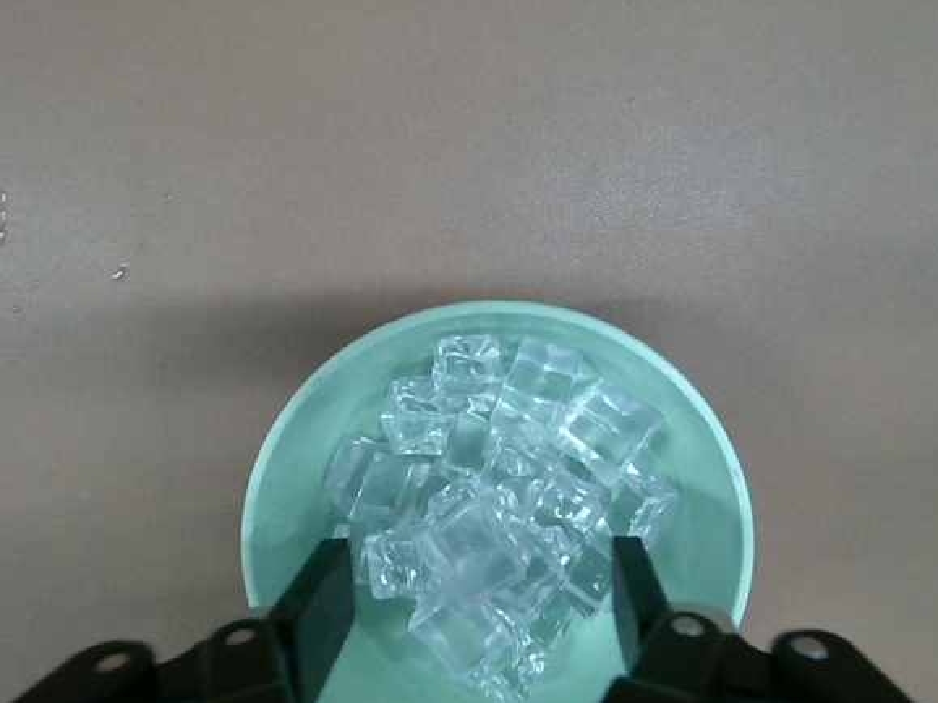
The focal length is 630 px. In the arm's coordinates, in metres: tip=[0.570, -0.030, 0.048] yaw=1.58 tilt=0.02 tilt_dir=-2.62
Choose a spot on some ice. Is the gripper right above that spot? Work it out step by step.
Ice: at (494, 504)
Going straight down, the gripper lands at: (485, 531)
Offset right in the image ≈ 0.003 m
Offset up in the image ≈ 0.008 m
Image right, in the arm's axes = (cos(yaw), sin(yaw)) = (cos(1.58), sin(1.58)) = (-0.009, 1.000)
Image up, in the arm's axes = (-sin(yaw), cos(yaw)) = (-1.000, -0.009)
Move = offset right · image right + offset up · image up = 0.003 · (-0.009, 1.000) + 0.008 · (-1.000, -0.009) = (-0.008, 0.003) m
Target = tip + move = (0.570, -0.030) + (-0.008, 0.003) = (0.562, -0.027) m
Distance to move = √((-0.008)² + 0.003²) = 0.009 m
Lined up (within 0.02 m)? 0.009 < 0.02, so yes
